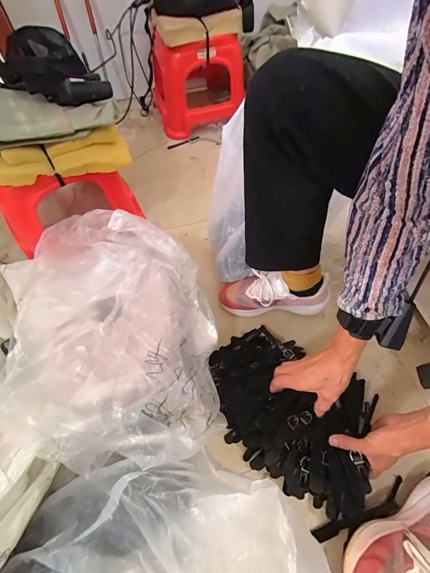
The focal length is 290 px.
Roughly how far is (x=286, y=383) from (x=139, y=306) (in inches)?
10.00

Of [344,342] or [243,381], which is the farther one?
[243,381]

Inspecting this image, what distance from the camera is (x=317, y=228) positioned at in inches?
19.21

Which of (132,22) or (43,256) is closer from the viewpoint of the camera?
(43,256)

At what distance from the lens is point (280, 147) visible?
0.387m

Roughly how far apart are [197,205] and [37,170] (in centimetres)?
43.0

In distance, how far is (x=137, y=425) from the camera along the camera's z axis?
33.5 cm

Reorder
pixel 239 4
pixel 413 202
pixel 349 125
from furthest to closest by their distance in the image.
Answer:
1. pixel 239 4
2. pixel 349 125
3. pixel 413 202

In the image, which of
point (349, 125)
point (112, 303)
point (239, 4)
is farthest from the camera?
point (239, 4)

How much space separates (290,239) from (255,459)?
0.380 m

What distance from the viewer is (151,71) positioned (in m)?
1.135

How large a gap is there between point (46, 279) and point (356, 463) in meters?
0.560

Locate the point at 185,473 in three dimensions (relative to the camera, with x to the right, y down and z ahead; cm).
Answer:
(-3.8, 24.3, 37.2)

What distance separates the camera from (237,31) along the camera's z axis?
913 mm

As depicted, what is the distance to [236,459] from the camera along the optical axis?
1.704 feet

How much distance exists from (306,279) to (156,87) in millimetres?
1021

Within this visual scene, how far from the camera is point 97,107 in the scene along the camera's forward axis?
57.4 centimetres

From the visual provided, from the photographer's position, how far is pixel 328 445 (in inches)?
17.58

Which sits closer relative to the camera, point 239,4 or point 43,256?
point 43,256

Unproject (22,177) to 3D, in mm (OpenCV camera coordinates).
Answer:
(-350, -198, 531)

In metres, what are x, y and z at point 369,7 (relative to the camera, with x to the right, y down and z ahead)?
(0.462, -0.831, 0.881)

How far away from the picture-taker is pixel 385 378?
57.3 centimetres

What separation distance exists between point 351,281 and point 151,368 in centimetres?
28.6
